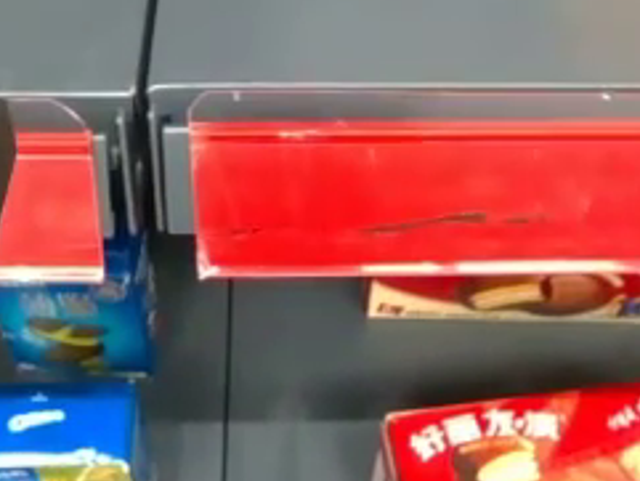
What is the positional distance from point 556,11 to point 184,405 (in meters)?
0.453

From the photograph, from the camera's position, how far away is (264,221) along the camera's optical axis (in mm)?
222

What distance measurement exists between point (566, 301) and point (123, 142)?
0.478 m

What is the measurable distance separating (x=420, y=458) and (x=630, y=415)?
124mm

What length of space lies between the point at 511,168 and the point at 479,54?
0.032 meters

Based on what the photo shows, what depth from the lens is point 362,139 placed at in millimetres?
211

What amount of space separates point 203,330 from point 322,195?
44.3 cm

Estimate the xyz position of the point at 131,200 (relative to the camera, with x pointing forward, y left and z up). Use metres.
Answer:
(0.228, 0.050, 0.011)

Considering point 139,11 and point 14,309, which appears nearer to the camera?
point 139,11

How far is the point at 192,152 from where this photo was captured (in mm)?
212

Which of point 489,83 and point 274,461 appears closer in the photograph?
point 489,83

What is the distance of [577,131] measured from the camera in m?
0.213

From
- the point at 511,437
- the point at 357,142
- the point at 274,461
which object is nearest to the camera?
the point at 357,142

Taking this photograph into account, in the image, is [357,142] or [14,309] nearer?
[357,142]

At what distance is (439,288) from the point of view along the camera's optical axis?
608 mm

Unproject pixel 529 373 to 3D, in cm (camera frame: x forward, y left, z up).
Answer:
(63.5, -14.9, -9.3)

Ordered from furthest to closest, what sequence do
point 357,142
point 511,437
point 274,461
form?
1. point 274,461
2. point 511,437
3. point 357,142

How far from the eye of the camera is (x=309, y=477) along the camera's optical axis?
1.954ft

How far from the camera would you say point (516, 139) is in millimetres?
213

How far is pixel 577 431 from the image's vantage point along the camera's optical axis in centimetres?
50.3

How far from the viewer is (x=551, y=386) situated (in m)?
0.631

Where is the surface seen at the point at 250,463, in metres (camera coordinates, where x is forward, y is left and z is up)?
(0.600, 0.047, -0.149)

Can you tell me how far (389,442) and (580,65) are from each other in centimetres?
31.6
